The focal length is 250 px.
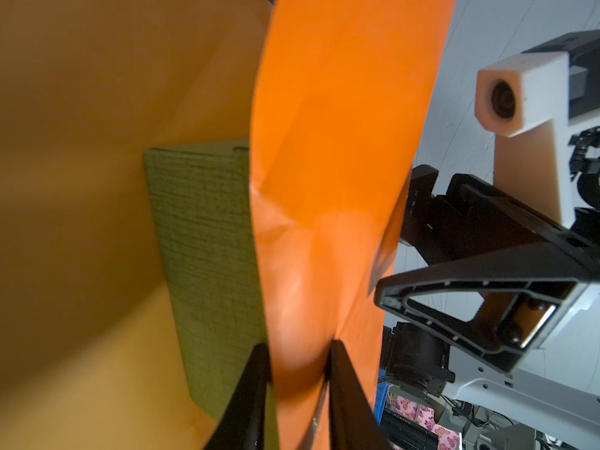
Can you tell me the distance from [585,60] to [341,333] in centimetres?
15.9

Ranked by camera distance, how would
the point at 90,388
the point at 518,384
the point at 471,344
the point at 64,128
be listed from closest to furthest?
the point at 64,128, the point at 90,388, the point at 471,344, the point at 518,384

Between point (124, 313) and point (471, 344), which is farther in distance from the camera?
point (471, 344)

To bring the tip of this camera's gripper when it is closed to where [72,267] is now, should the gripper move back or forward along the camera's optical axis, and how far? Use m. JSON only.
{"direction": "back", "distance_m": 0.017}

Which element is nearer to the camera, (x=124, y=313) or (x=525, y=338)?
(x=124, y=313)

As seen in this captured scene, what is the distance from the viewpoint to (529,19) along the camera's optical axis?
42.8 centimetres

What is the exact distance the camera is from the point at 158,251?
103 mm

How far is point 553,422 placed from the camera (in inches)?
12.57

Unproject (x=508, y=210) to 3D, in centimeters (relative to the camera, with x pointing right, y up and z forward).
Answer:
(12.0, 0.8, 14.8)

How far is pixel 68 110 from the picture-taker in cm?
6.8

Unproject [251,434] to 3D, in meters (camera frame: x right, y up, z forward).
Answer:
(-0.013, -0.051, 0.067)

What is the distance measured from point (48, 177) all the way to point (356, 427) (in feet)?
0.34

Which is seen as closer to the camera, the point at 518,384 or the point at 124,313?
the point at 124,313

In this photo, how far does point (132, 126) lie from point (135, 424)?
116 millimetres

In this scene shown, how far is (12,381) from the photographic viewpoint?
0.235 ft

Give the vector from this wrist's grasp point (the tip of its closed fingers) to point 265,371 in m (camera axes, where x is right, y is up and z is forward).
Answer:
(-0.008, 0.004, -0.013)

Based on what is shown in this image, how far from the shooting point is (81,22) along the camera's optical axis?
66 mm

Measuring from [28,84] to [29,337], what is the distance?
66 mm

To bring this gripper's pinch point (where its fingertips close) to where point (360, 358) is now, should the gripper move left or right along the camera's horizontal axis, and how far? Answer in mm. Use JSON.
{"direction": "right", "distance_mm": 35}

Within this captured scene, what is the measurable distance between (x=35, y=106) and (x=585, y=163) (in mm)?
221

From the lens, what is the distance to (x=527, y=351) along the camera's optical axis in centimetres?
13.6

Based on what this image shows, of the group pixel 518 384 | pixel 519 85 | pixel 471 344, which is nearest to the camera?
pixel 519 85

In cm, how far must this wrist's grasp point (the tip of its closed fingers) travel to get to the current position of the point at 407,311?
7.6

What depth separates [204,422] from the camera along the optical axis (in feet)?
0.48

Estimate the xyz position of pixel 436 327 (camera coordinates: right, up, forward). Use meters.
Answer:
(0.076, -0.053, 0.144)

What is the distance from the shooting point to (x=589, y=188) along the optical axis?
135 millimetres

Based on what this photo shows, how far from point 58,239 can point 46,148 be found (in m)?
0.03
